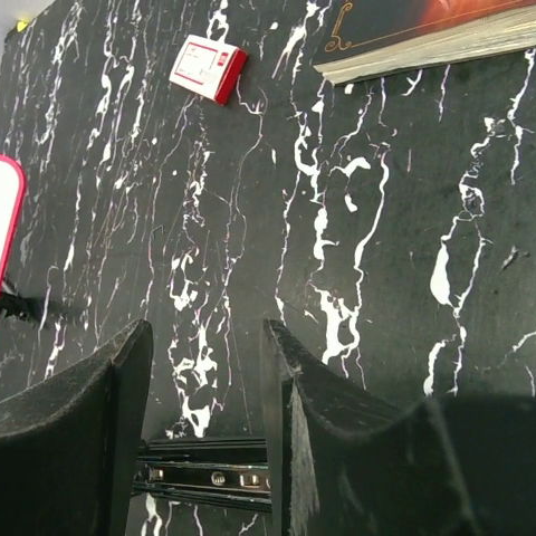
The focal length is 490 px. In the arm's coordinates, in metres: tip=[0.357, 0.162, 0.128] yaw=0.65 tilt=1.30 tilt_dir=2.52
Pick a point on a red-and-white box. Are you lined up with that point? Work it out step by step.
Red-and-white box: at (209, 61)
Going straight down, the gripper lands at: (389, 359)
Offset right in the image ≈ -0.105 m
Offset up in the image ≈ 0.223 m
Image right, in the arm's axes = (cos(yaw), sin(yaw)) = (cos(0.65), sin(0.65)) = (0.796, 0.605)
Image up, in the arm's axes = (-sin(yaw), cos(yaw)) = (-0.605, 0.796)
Move = offset right * image right + offset up * image up = -0.105 * (0.796, 0.605) + 0.223 * (-0.605, 0.796) = (-0.218, 0.114) m
Target = tip + move = (0.357, 0.162) + (-0.218, 0.114) = (0.139, 0.276) m
Distance to move = sqrt((-0.218)^2 + 0.114^2) = 0.246 m
Lined up (within 0.02 m)? 0.246 >= 0.02, so no
